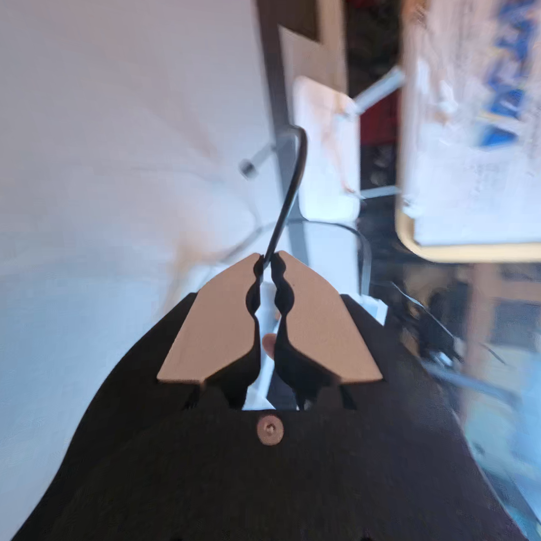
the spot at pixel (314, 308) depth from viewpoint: 8.8 cm
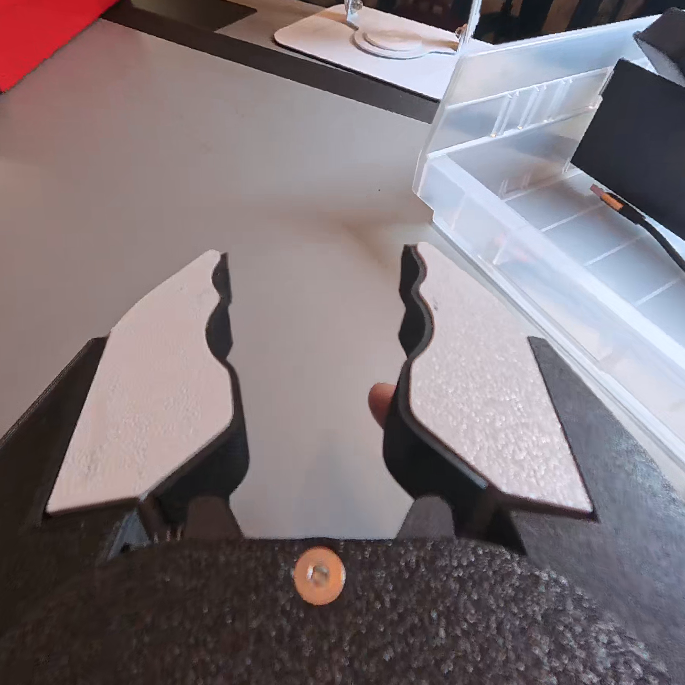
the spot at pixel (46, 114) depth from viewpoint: 29.8 cm
